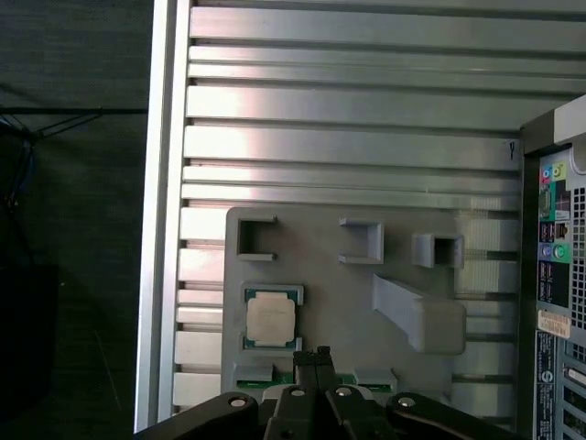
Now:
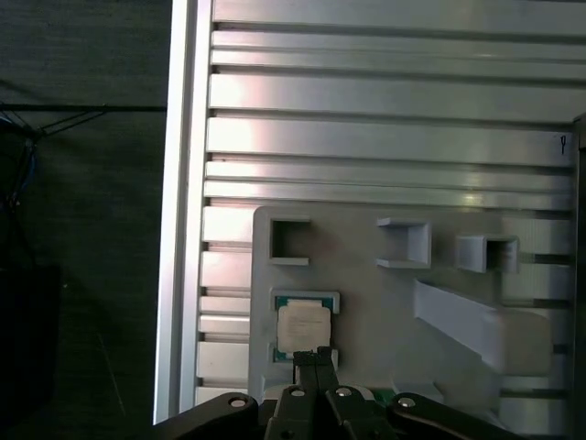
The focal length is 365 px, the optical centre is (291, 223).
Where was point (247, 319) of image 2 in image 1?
[220, 310]
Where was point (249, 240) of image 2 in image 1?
[223, 238]
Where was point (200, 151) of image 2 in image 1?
[179, 157]
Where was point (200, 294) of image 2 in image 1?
[178, 288]
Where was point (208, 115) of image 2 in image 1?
[185, 124]
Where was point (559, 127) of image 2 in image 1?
[509, 134]
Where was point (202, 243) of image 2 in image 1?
[180, 241]
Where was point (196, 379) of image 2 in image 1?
[174, 365]
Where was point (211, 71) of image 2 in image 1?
[188, 83]
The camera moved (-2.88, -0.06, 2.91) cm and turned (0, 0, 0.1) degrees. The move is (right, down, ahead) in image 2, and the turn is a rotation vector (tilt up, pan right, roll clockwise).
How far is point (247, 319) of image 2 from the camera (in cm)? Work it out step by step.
Same point in image 1: (220, 310)
Lens distortion: small
Without the rotation = (220, 310) rotated by (0, 0, -0.1) degrees = (220, 310)
Parallax in x = 220 - 247 = -27 px
Pixels from centre = 220 - 291 = -71 px
Depth = (focal length × move right - pixels from centre × move ahead) / parallax = (365 × (-2.88) - (-71) × 2.91) / (-27) = (-1051.2 - (-206.61)) / (-27) = -844.59 / (-27) = 31.3 cm
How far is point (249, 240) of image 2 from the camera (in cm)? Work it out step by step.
Same point in image 1: (223, 238)
Lens distortion: small
Without the rotation = (223, 238) rotated by (0, 0, -0.1) degrees = (223, 238)
Parallax in x = 223 - 249 = -26 px
Pixels from centre = 223 - 291 = -68 px
Depth = (focal length × move right - pixels from centre × move ahead) / parallax = (365 × (-2.88) - (-68) × 2.91) / (-26) = (-1051.2 - (-197.88)) / (-26) = -853.32 / (-26) = 32.8 cm
